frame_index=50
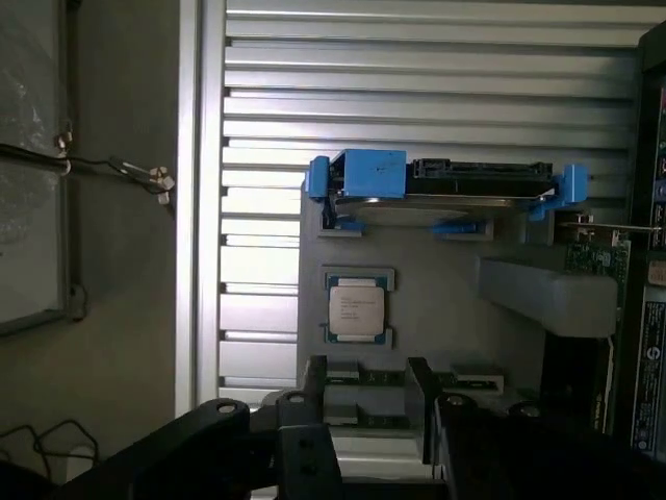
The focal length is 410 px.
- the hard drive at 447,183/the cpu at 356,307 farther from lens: cpu
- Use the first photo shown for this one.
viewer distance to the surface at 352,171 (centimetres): 17.3
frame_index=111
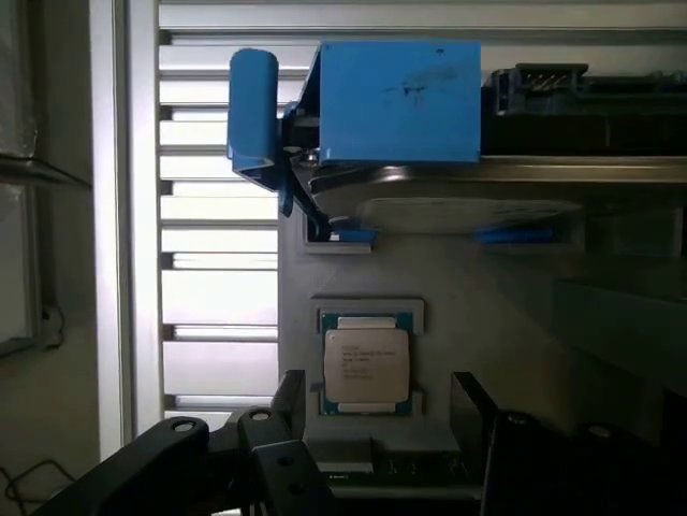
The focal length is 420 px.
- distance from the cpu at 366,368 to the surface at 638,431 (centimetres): 14.7
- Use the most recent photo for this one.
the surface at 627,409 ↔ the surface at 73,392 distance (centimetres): 123.2
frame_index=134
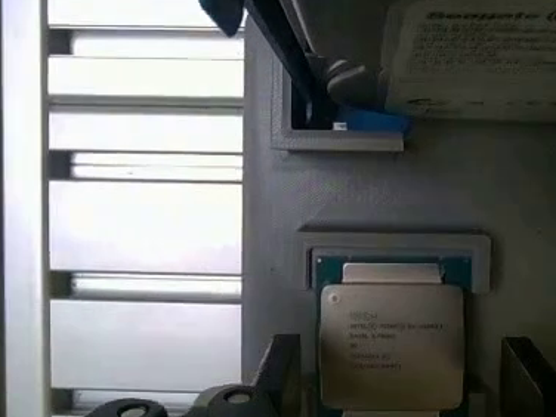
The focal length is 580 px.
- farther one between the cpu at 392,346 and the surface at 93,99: surface at 93,99
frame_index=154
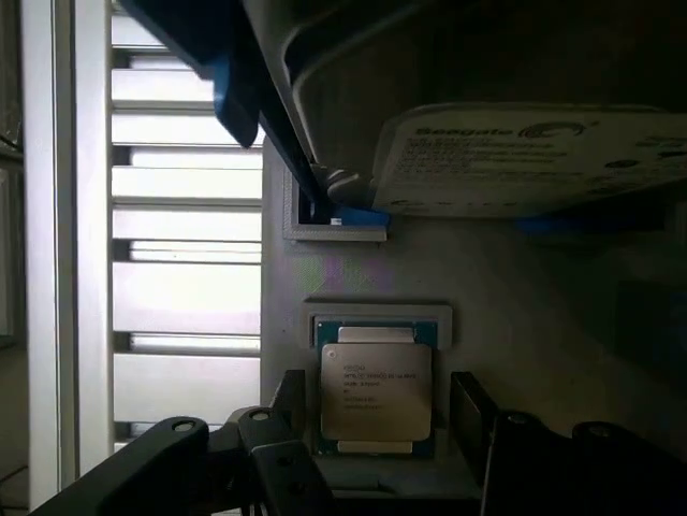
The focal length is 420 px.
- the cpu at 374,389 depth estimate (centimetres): 15.9
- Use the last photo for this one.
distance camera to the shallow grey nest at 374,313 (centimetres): 16.1
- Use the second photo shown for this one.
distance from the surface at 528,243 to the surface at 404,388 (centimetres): 9.2
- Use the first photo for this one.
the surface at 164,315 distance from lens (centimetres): 116.5
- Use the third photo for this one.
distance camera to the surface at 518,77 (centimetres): 9.8
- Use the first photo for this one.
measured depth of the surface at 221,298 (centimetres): 34.0
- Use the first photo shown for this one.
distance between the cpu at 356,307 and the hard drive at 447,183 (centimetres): 15.9
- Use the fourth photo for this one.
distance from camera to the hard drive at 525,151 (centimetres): 6.7
